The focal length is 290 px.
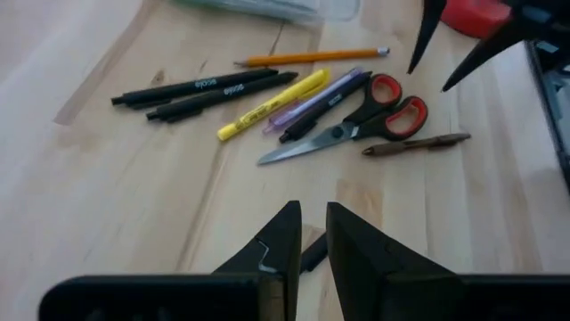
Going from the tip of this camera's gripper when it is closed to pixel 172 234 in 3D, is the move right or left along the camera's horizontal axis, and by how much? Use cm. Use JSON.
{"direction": "left", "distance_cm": 8.9}

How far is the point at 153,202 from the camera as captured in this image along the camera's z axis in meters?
0.202

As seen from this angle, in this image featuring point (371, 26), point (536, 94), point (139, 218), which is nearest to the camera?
point (139, 218)

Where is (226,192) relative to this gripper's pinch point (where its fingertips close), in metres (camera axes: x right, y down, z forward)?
(-0.056, 0.003, 0.110)

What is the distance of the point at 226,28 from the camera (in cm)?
29.6

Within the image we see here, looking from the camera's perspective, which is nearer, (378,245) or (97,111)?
(378,245)

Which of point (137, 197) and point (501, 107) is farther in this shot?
point (501, 107)

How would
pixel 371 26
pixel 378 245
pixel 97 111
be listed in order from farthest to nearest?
pixel 371 26 → pixel 97 111 → pixel 378 245

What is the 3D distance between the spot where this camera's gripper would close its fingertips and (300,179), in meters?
0.133

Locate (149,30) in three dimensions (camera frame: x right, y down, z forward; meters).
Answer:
(-0.130, -0.124, 0.268)

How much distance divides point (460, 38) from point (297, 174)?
35.7 centimetres

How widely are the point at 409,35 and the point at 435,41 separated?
1.72 inches

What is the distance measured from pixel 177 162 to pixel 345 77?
0.186 metres

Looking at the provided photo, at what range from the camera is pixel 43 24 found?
0.785ft

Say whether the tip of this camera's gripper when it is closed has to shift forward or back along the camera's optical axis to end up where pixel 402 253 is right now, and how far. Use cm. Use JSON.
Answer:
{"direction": "back", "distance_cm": 4.3}

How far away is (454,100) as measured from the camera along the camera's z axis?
0.347 metres

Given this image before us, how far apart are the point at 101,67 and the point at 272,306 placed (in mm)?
268

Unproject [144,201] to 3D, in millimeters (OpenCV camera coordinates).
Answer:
(-100, 26, 201)

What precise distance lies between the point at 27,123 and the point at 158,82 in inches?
3.76

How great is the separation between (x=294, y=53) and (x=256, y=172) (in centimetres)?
14.7

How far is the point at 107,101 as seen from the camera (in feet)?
0.741

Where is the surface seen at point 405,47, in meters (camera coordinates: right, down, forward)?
(0.152, -0.149, 0.368)

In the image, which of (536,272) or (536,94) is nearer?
(536,272)

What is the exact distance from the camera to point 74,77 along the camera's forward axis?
0.227 m

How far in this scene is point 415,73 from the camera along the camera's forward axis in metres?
0.350

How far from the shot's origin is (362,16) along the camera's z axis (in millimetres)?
372

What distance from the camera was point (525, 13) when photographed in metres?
0.219
